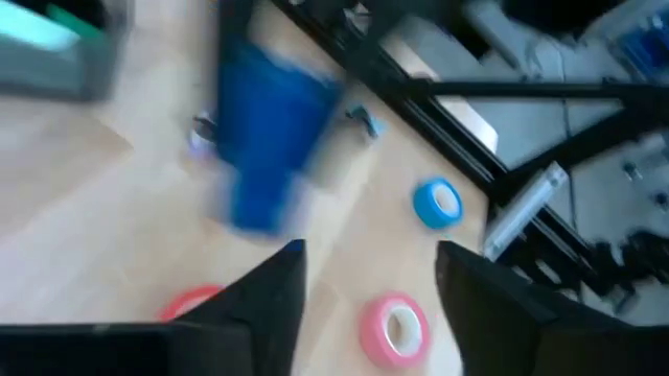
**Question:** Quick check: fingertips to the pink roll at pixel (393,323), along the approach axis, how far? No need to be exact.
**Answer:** approximately 6 inches

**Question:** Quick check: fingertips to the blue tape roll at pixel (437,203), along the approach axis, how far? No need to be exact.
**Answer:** approximately 11 inches

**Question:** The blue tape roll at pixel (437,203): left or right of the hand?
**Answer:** right

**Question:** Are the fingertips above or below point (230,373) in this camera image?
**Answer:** above

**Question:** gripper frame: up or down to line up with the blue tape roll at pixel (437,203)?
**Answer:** down

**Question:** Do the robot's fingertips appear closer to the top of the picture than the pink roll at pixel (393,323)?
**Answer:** yes

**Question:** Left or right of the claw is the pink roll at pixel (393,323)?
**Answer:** right

